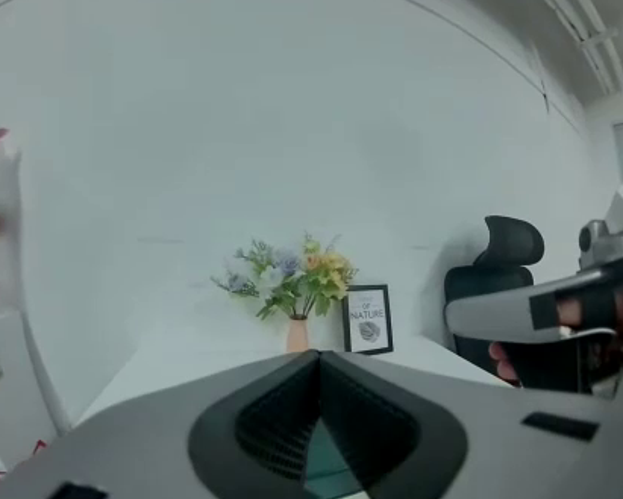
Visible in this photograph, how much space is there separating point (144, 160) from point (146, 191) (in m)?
0.09

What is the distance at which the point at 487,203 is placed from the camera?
808mm

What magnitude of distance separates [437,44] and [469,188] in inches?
25.66

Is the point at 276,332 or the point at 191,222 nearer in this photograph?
the point at 191,222

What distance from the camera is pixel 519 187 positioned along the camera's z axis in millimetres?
877

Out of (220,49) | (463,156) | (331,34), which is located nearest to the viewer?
(220,49)

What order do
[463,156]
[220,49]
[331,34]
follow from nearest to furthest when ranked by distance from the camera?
[220,49] → [331,34] → [463,156]

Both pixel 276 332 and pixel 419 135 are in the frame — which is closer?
pixel 276 332

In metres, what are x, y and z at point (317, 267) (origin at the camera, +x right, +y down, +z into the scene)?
(0.012, 0.037, 0.455)

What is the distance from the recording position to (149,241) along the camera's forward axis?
20.27 inches

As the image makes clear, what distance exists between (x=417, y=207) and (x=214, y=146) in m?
0.64

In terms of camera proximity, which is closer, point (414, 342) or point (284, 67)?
point (284, 67)

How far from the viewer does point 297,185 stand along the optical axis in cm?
60.4

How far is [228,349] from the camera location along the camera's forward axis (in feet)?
1.93

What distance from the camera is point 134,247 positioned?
505 mm

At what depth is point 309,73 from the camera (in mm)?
581

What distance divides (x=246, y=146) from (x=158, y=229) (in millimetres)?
315

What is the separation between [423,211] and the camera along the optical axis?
0.72 m

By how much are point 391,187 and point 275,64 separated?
0.52m

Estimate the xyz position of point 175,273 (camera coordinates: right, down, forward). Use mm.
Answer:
(-352, 65, 539)

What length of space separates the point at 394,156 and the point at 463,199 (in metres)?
0.34

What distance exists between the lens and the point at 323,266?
45.8cm

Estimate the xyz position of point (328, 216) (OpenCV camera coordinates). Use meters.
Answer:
(0.047, -0.094, 0.633)
